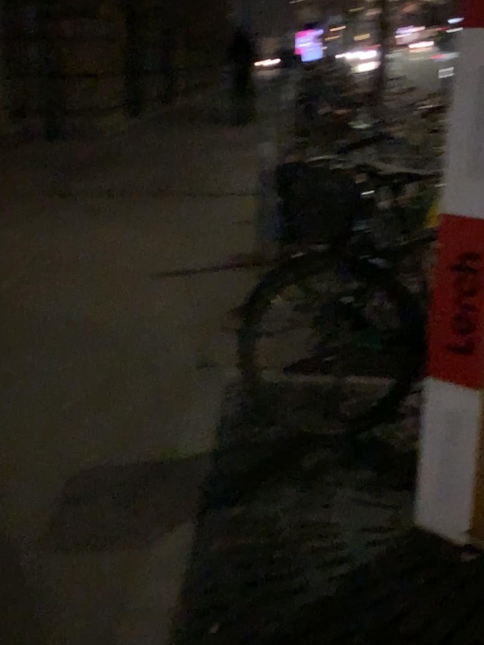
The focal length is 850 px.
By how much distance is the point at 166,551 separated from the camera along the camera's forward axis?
2.53 metres

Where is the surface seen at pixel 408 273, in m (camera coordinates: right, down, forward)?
(0.64, -0.19, 3.27)

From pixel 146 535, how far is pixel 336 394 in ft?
3.72

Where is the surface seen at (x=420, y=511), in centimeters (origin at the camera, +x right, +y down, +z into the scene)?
(57, 60, 277)

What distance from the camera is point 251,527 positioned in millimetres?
2671

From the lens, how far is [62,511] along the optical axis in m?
2.68

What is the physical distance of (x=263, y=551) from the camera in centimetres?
256

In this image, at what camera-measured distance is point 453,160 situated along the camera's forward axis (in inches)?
93.3

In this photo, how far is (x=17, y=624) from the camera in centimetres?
218

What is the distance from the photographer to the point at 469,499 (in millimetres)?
2592

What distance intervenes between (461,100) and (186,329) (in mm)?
2240

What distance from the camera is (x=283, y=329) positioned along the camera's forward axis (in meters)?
4.27

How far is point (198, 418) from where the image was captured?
11.0 feet

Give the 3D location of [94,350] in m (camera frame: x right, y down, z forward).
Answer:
(-0.69, 0.13, 3.98)
